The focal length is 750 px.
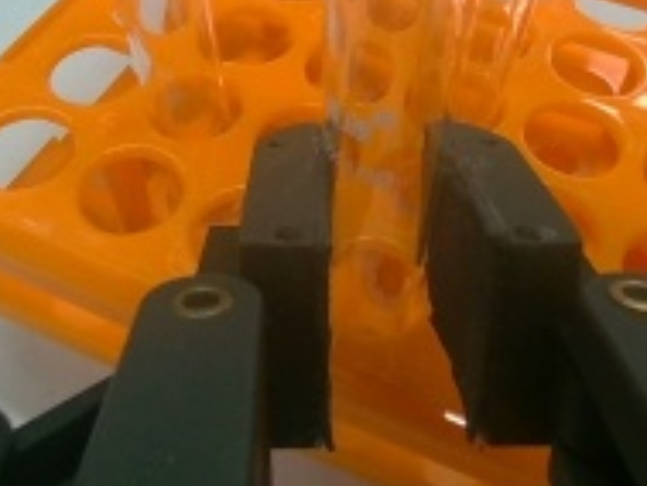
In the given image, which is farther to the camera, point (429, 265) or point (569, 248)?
point (429, 265)

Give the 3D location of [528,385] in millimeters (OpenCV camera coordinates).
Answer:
(22, 15, 82)

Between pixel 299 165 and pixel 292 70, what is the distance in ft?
0.19

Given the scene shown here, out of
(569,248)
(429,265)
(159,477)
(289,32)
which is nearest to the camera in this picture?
(159,477)

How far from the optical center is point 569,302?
78mm

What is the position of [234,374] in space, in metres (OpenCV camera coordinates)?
(-0.008, 0.011, 0.064)

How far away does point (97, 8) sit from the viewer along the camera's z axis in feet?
0.50

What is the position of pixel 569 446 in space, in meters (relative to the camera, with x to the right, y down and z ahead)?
(0.026, 0.021, 0.079)

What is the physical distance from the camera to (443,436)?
0.10 m

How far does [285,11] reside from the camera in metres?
0.15

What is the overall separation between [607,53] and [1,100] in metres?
0.12

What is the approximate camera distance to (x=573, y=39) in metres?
0.15

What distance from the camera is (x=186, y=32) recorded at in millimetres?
128

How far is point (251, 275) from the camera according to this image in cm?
8.0

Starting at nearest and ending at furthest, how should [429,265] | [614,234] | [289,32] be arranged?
[429,265]
[614,234]
[289,32]

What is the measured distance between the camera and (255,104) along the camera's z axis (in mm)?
140

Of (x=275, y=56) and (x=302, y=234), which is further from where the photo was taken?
(x=275, y=56)

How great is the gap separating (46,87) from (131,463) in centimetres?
10.5

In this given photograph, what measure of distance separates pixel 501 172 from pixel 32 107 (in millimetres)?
92

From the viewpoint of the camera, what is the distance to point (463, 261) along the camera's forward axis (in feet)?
0.28

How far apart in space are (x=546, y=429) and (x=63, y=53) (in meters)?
0.12

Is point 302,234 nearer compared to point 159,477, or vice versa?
point 159,477

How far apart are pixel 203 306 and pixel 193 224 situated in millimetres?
50
